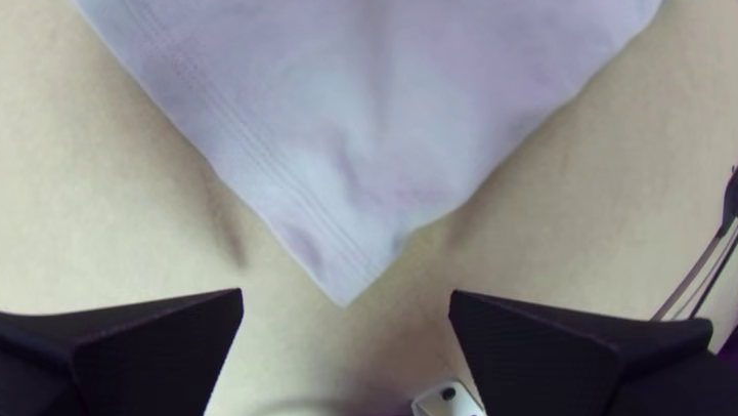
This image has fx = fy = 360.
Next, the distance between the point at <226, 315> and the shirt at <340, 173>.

around 0.058 metres

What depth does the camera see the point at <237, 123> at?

around 0.105 metres

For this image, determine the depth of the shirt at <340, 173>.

around 0.117 metres

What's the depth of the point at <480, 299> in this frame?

around 0.092 metres

